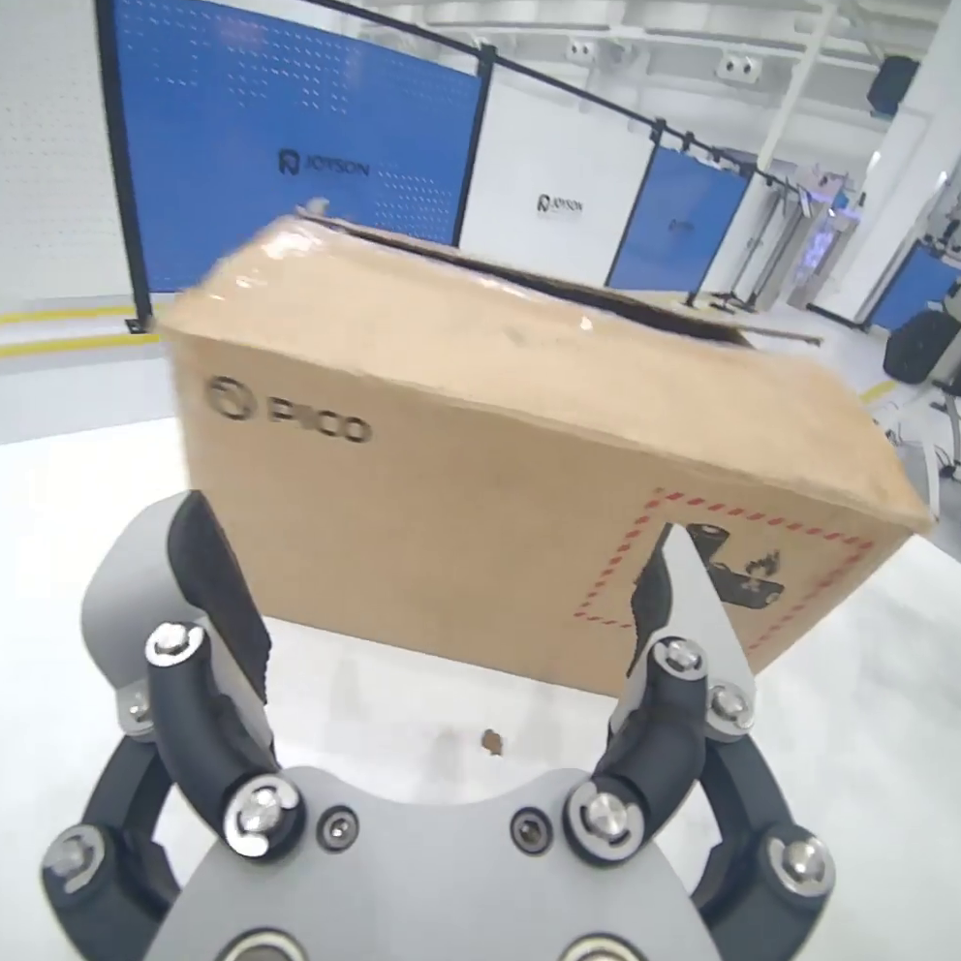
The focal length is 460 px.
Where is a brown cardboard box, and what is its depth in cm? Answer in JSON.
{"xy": [446, 456], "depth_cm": 17.6}
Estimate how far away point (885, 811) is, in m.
0.240
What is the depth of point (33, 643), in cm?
23.0
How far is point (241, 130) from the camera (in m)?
1.585
